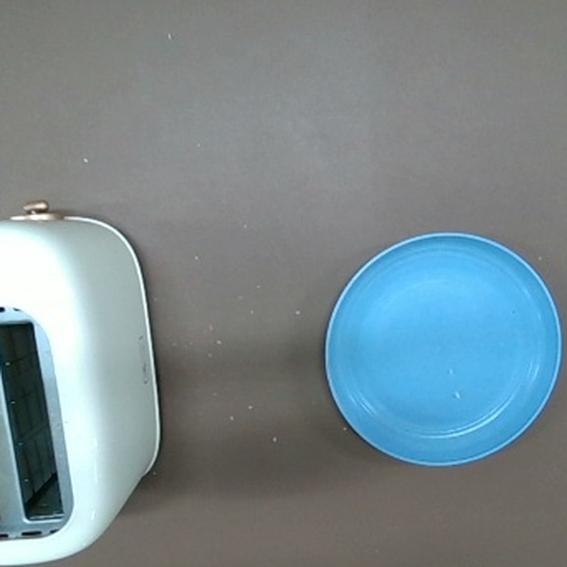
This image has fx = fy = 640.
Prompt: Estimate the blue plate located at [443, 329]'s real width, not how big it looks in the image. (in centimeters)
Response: Close to 19.8 cm.

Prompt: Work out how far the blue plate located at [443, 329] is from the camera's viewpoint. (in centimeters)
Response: It's about 55.0 cm away.

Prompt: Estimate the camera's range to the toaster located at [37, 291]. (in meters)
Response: 0.386 m.

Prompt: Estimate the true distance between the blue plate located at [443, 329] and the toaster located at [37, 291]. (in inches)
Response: Just about 12.8 in.

